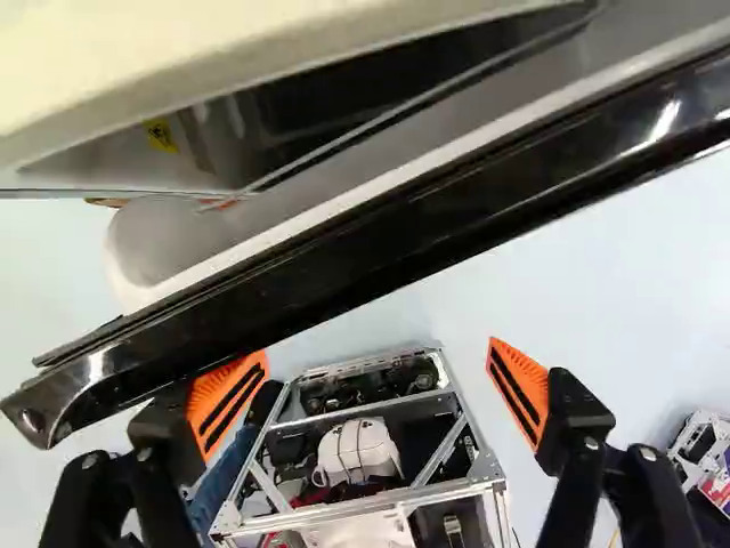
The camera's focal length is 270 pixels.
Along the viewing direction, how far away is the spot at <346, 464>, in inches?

Approximately 22.6 in.

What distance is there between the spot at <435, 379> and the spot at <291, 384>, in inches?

Approximately 18.8 in.

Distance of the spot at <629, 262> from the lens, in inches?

Approximately 34.8 in.

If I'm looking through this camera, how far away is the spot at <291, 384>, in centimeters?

Approximately 91.6 cm.

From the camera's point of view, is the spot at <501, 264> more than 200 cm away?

No.

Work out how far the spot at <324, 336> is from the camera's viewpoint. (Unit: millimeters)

Approximately 986 mm.

